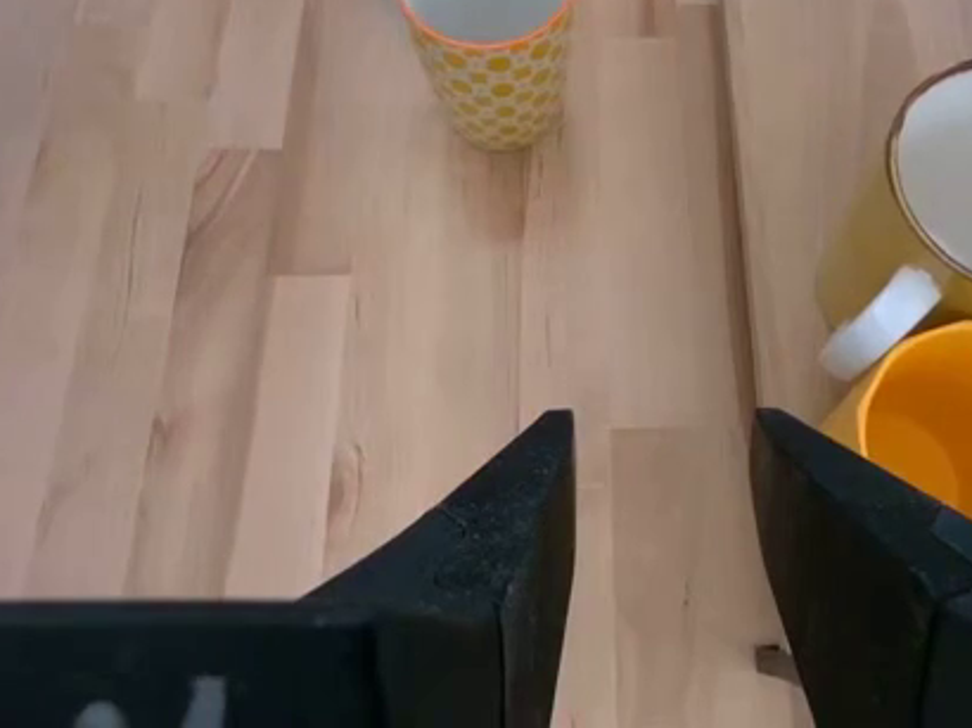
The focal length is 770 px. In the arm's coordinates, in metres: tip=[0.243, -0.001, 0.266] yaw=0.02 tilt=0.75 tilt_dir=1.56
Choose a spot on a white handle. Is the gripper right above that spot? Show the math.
White handle: pixel (875, 328)
Spot straight below the gripper: (605, 567)
Gap right in the image ≈ 0.087 m
Gap up in the image ≈ 0.068 m
Image right, in the arm's axes = (cos(yaw), sin(yaw)) = (cos(0.02), sin(0.02)) = (1.000, 0.020)
Image up, in the arm's axes = (-sin(yaw), cos(yaw)) = (-0.020, 1.000)
Move = gap right × image right + gap up × image up = 0.087 × (1.000, 0.020) + 0.068 × (-0.020, 1.000) = (0.086, 0.070) m
Goal = tip + move = (0.243, -0.001) + (0.086, 0.070) = (0.329, 0.069) m
Distance to move = √(0.086² + 0.070²) = 0.111 m
Lined up (within 0.02 m)? 0.111 ≥ 0.02, so no
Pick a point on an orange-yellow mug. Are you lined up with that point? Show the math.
Orange-yellow mug: pixel (970, 416)
Spot straight below the gripper: (605, 567)
Gap right in the image ≈ 0.146 m
Gap up in the image ≈ 0.053 m
Image right, in the arm's axes = (cos(yaw), sin(yaw)) = (cos(0.02), sin(0.02)) = (1.000, 0.020)
Image up, in the arm's axes = (-sin(yaw), cos(yaw)) = (-0.020, 1.000)
Move = gap right × image right + gap up × image up = 0.146 × (1.000, 0.020) + 0.053 × (-0.020, 1.000) = (0.145, 0.056) m
Goal = tip + move = (0.243, -0.001) + (0.145, 0.056) = (0.388, 0.055) m
Distance to move = √(0.145² + 0.056²) = 0.155 m
Lined up (within 0.02 m)? 0.155 ≥ 0.02, so no
